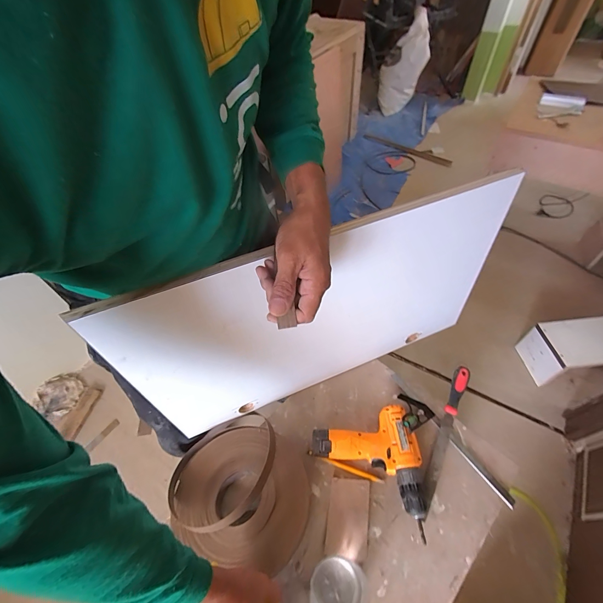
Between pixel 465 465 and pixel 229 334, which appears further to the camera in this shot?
pixel 465 465

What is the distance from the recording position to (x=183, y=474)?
1.970 feet

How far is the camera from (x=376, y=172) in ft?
7.086

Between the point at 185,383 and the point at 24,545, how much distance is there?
0.303 meters

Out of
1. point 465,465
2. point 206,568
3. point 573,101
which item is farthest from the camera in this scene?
point 573,101

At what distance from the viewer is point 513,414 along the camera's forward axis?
113.1 centimetres

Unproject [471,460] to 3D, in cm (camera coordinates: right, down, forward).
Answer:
(32.2, 30.0, 59.0)

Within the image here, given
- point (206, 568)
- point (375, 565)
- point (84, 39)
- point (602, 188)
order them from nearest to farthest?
point (84, 39) < point (206, 568) < point (375, 565) < point (602, 188)

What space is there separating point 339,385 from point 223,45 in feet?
2.081

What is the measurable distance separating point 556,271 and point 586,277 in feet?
0.374

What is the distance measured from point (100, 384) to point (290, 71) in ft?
4.470

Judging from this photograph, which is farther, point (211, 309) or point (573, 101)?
point (573, 101)

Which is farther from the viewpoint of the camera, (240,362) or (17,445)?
(240,362)

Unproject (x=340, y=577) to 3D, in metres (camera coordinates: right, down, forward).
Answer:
(0.061, 0.438, 0.495)

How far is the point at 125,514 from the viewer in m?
0.314

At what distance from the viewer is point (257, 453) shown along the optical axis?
1.966 feet

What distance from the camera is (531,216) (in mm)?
1785

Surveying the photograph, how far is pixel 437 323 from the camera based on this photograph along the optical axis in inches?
28.59

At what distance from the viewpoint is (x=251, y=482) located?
60.7 centimetres

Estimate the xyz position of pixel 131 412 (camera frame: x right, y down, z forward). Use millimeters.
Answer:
(-693, 454, 1276)

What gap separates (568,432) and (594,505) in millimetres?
258

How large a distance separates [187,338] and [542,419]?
49.01 inches

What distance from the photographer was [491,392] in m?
1.201
